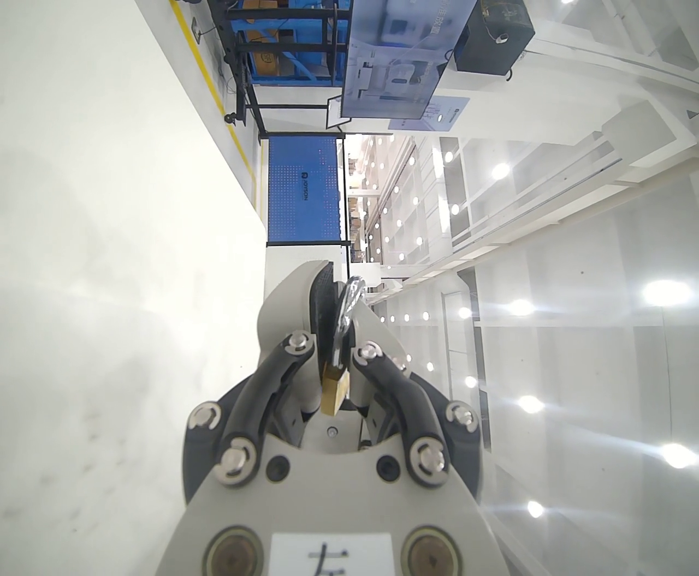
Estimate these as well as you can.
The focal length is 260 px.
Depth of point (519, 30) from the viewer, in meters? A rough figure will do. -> 2.31 meters
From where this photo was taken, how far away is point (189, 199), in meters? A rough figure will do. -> 0.27 meters
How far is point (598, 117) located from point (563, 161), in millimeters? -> 2453 millimeters
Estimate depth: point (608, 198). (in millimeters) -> 4919 millimeters
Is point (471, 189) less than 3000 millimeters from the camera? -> No
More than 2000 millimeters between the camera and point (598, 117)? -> Yes
